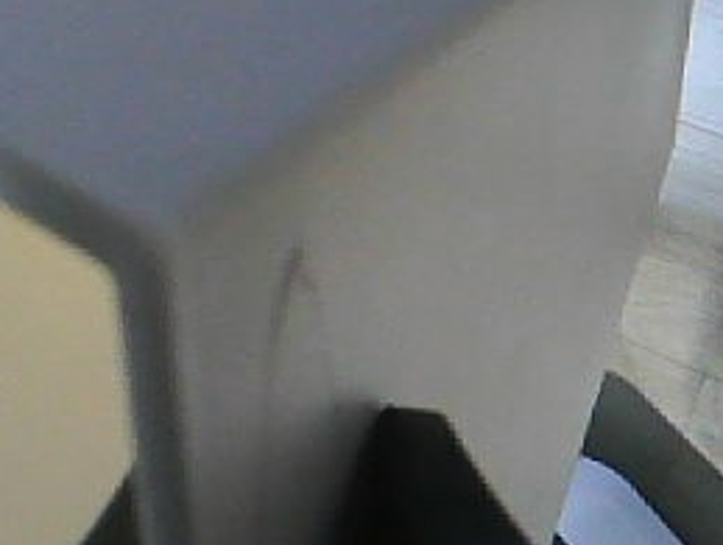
Need depth of point <219, 289> from the camera. (in inches) Leave out the unit.
3.5

From the camera, how far is point <104, 149>, in inches? Leave out the unit.
3.5

Quick one: depth of point <383, 387>, in inches? Leave out the unit.
5.2

How far do you reckon point <104, 149> is from point <548, 482>, in inches? Leave out the unit.
8.1

Tell me the distance from the viewpoint to point <403, 183>. (in inches) Leave out the unit.
5.1

need distance point <244, 29> to point <219, 289>
(in inches) Leave out the unit.
1.4

